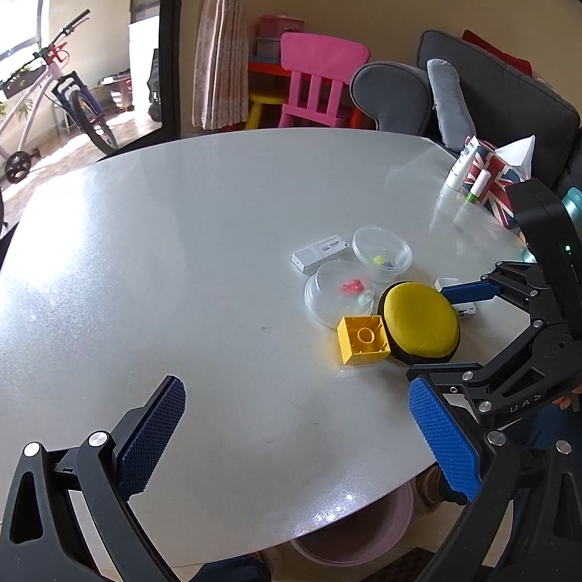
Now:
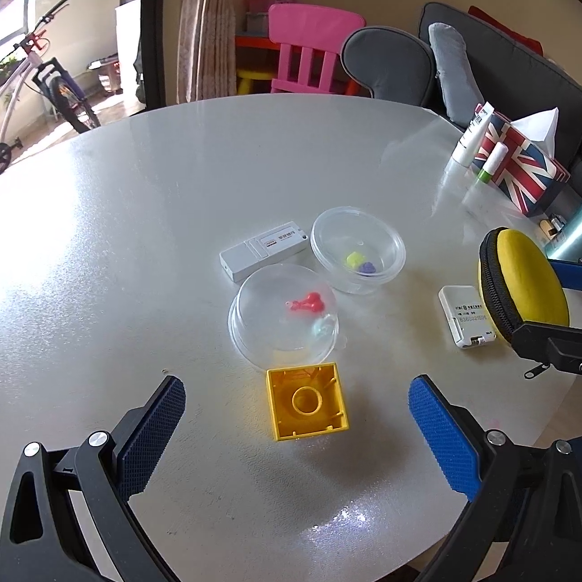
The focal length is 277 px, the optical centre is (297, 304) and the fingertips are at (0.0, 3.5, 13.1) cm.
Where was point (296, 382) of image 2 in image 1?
[359, 324]
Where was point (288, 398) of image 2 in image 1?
[356, 333]
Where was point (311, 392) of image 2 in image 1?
[368, 331]
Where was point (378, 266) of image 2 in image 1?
[394, 264]
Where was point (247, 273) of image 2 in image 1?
[315, 266]
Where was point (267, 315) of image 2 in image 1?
[328, 293]
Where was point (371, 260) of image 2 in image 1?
[389, 260]
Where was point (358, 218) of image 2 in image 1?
[380, 233]
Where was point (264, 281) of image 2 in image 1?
[326, 271]
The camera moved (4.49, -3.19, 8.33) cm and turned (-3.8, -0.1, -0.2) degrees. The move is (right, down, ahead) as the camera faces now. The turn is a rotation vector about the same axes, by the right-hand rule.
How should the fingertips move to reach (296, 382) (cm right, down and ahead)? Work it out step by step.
Match in image 1: (359, 324)
Lens distortion: small
Without the rotation = (359, 324) rotated by (3.8, 0.1, 0.2) degrees = (359, 306)
Shift in y = 306 − 382 = -76 px
Pixels from centre = 306 − 304 = 2 px
Depth = (focal length × move down − pixels from centre × move ahead) ÷ shift = (277 × (-3.19) − 2 × 8.33) ÷ (-76) = (-883.63 − 16.66) ÷ (-76) = -900.29 ÷ (-76) = 11.8 cm
Right of the camera = (x − centre x) × depth ÷ focal length = (296 − 297) × 11.8 ÷ 277 = 0.0 cm
Down from the camera = (y − centre y) × depth ÷ focal length = (382 − 304) × 11.8 ÷ 277 = 3.3 cm
Offset = (right, down, depth) − fingertips = (0.0, 3.3, 11.8) − (0.0, 3.5, 13.1) = (0.0, -0.2, -1.3) cm
Would closing now pinch that exact spot? yes
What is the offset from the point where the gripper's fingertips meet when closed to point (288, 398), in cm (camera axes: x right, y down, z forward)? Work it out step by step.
Match in image 1: (356, 333)
Lens distortion: small
Without the rotation = (356, 333) rotated by (3.8, 0.1, 0.2) degrees = (356, 315)
Shift in y = 315 − 398 = -83 px
Pixels from centre = 315 − 304 = 11 px
Depth = (focal length × move down − pixels from centre × move ahead) ÷ shift = (277 × (-3.19) − 11 × 8.33) ÷ (-83) = (-883.63 − 91.63) ÷ (-83) = -975.26 ÷ (-83) = 11.8 cm
Right of the camera ≈ -0.4 cm
Down from the camera ≈ 4.2 cm
Offset = (right, down, depth) − fingertips = (-0.4, 4.2, 11.8) − (0.0, 3.5, 13.1) = (-0.4, 0.7, -1.3) cm
Would closing now pinch that exact spot? yes
